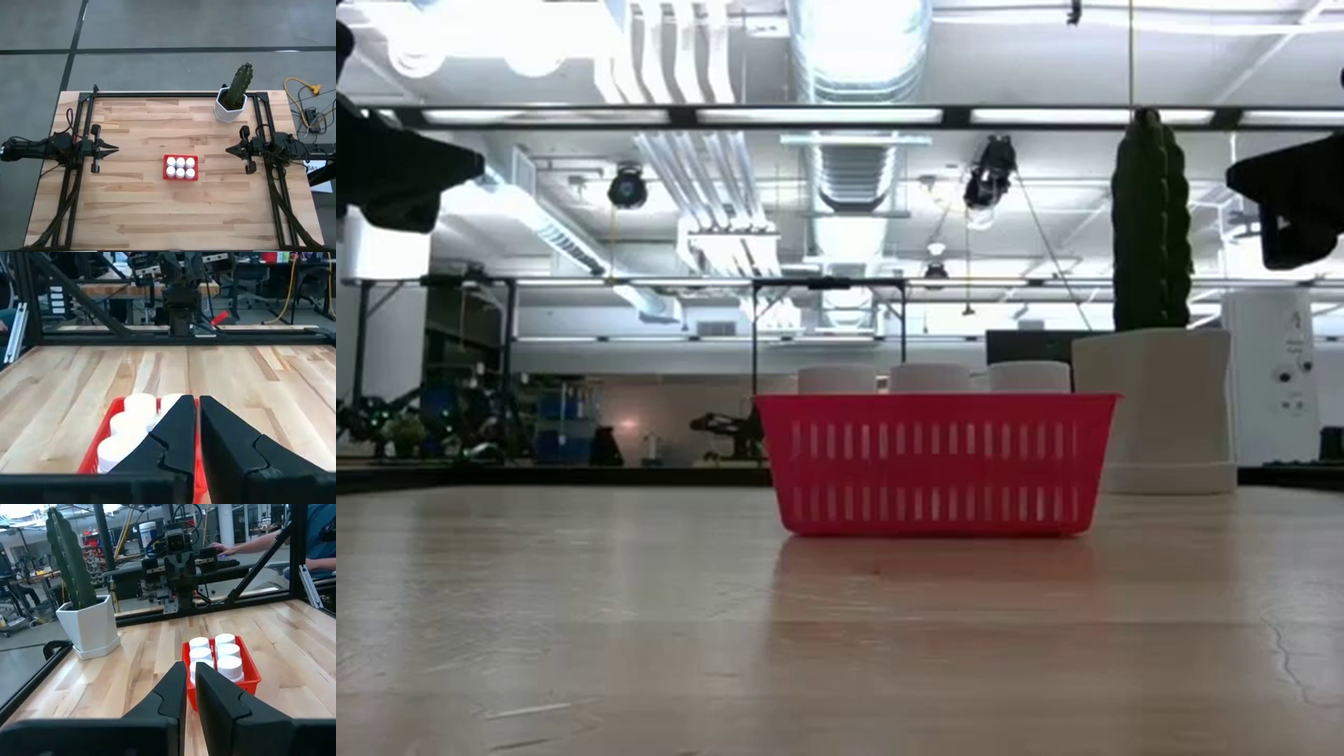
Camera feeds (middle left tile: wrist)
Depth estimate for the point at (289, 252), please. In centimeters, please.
About 409.9 centimeters.

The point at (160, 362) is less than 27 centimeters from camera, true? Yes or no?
No

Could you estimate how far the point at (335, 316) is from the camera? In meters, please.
Somewhere near 4.289 meters.

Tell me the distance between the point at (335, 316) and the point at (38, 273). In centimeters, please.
Close to 449.4 centimeters.

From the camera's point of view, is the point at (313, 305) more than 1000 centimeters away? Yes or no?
No

